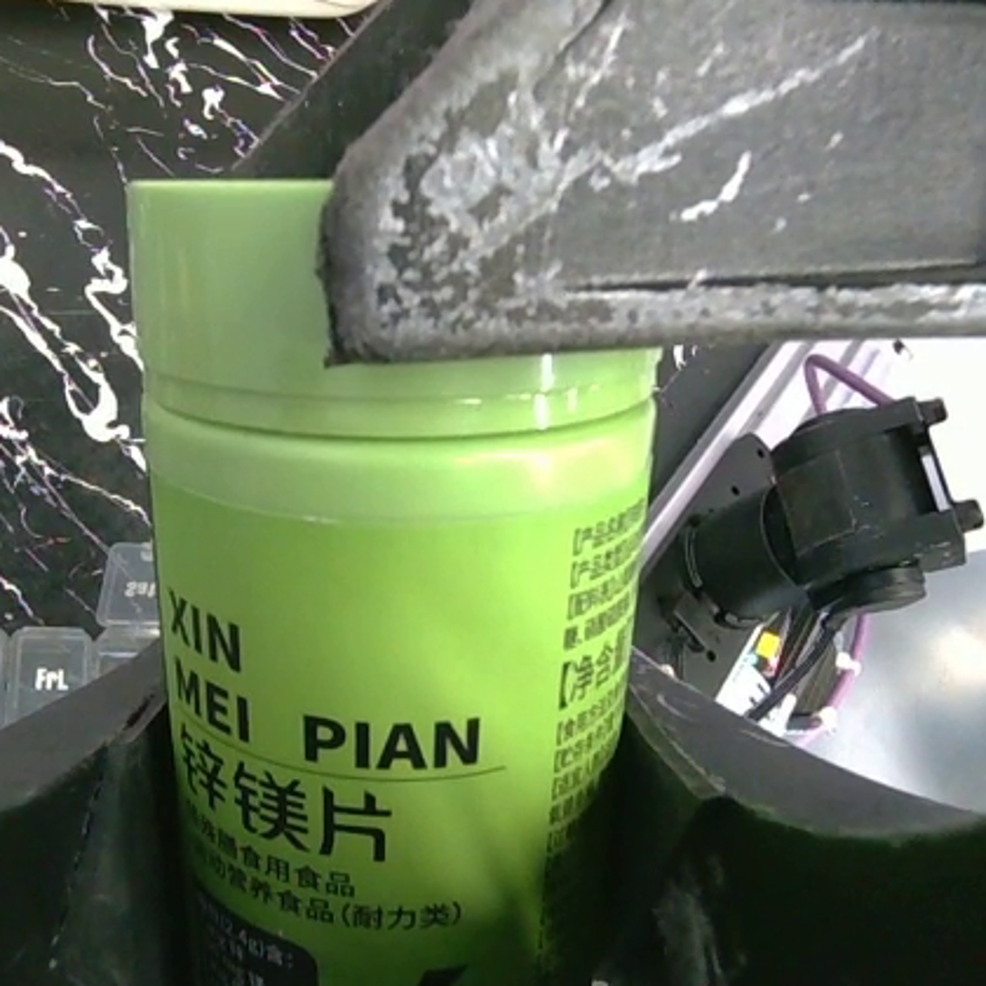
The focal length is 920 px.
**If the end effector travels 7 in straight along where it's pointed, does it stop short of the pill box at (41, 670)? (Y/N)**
N.

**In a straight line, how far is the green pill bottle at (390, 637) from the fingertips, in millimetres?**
75 mm.

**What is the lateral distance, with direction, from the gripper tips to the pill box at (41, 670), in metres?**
Left: 0.128 m.

